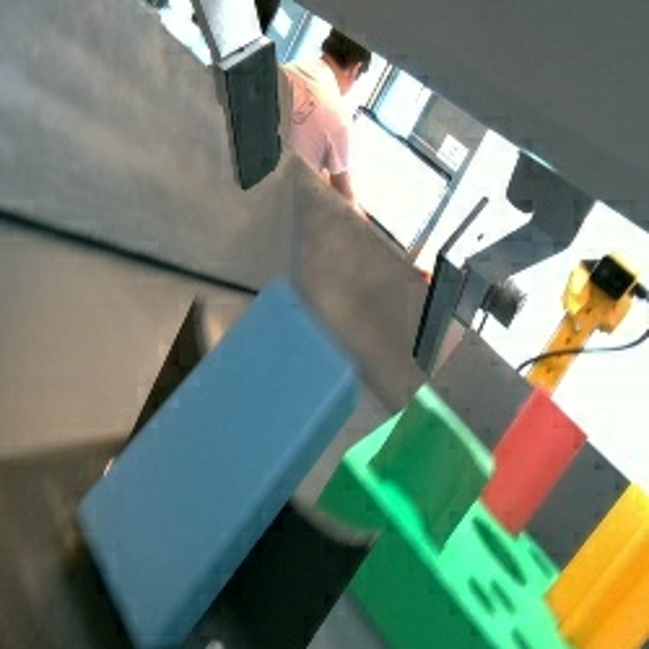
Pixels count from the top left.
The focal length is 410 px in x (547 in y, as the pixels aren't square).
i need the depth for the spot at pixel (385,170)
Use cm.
298.1 cm.
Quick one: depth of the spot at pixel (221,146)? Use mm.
510 mm.
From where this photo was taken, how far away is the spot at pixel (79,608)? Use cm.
14.0 cm.
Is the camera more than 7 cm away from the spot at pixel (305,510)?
Yes.
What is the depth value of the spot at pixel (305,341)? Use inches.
6.3 in.
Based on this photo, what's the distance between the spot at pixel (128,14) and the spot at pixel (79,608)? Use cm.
41.3 cm.
